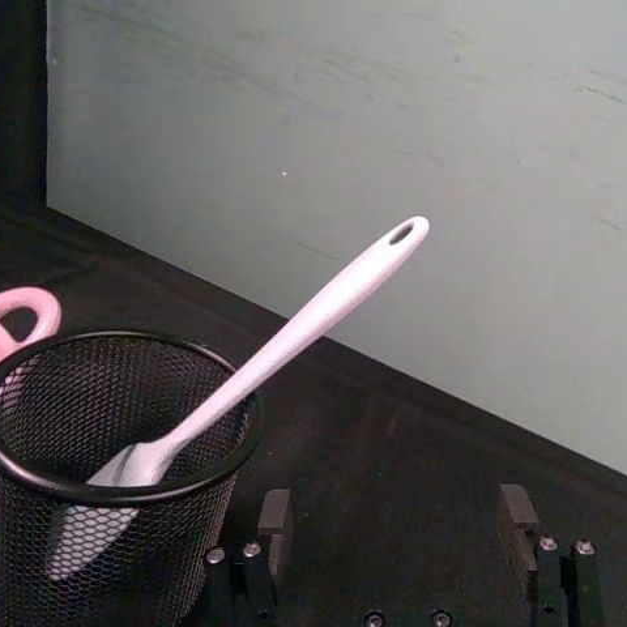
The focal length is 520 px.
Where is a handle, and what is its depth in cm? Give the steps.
Pixel: (376, 264)
Endpoints: (161, 453), (427, 220)
Size in pixels = sqrt((427 - 161)^2 + (453 - 220)^2) = 354 px
Actual size ≈ 13.4 cm
Distance from the camera = focal length * actual size / size in pixels = 520 * 13.4 / 354 = 19.7 cm
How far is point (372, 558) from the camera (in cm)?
27.9
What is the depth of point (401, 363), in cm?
78.8
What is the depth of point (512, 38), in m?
0.59
